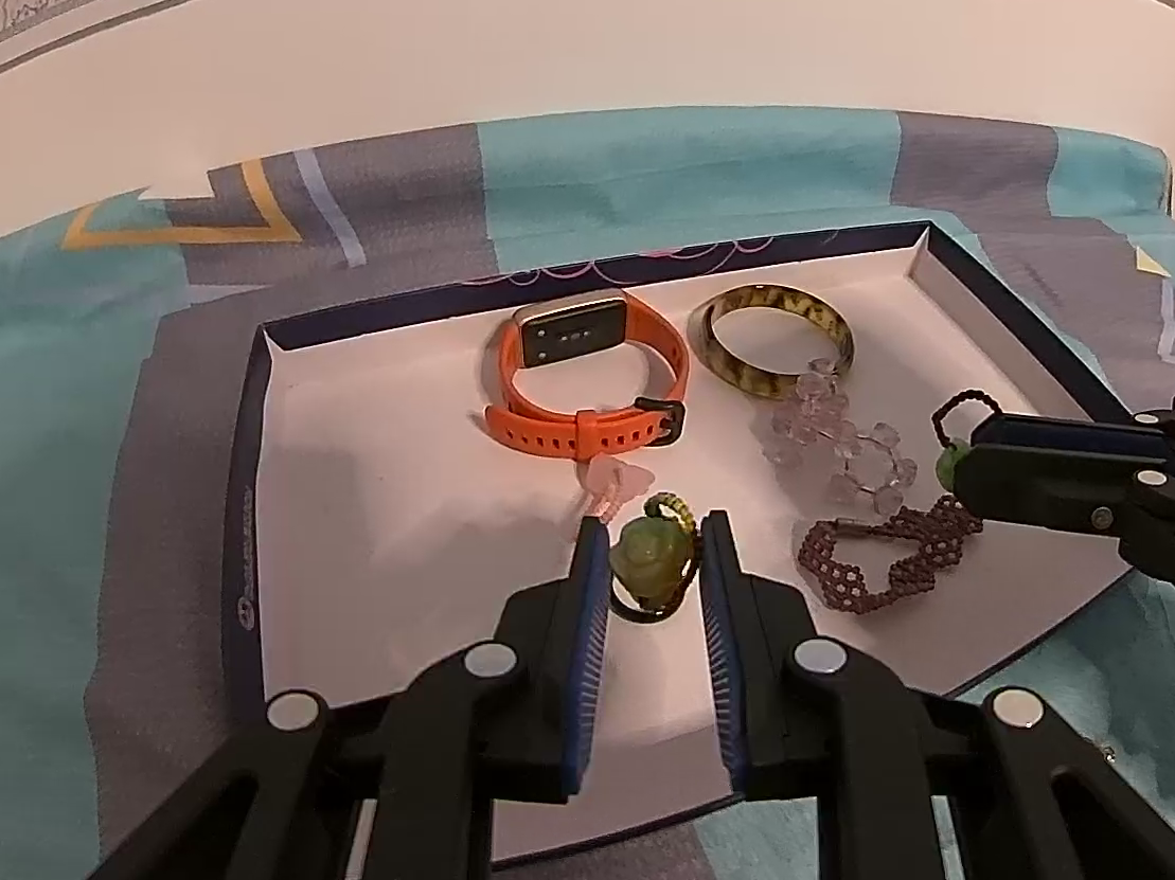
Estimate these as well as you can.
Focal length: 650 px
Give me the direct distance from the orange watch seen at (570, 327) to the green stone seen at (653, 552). 0.129 m
